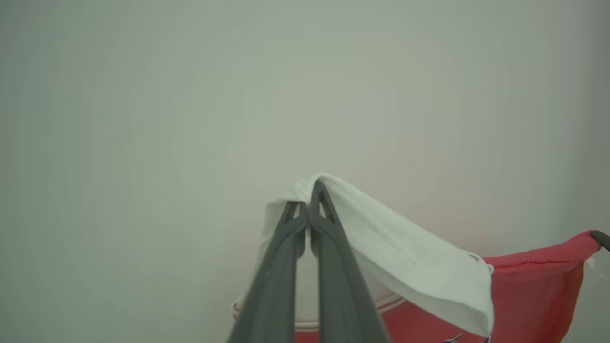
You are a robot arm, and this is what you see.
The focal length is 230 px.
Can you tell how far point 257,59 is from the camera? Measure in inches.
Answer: It's 10.6 in away.
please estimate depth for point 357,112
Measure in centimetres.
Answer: Roughly 28.3 cm from the viewpoint.
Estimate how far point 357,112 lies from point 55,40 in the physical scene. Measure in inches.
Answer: The distance is about 13.5 in.
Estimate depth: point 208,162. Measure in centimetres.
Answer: Point 208,162 sits about 26.4 cm away.
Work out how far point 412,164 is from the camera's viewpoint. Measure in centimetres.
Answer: Roughly 28.6 cm.
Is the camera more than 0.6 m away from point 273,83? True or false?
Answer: false
